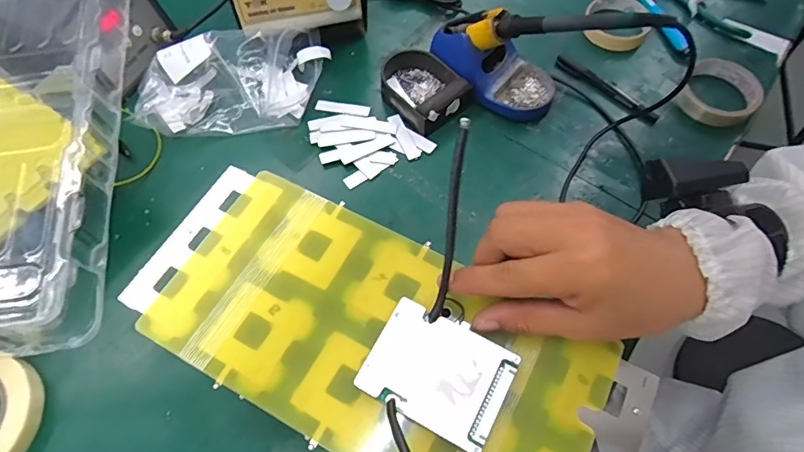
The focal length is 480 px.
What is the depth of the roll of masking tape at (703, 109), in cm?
56.9
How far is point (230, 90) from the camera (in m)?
0.527
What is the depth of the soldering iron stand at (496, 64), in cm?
55.5
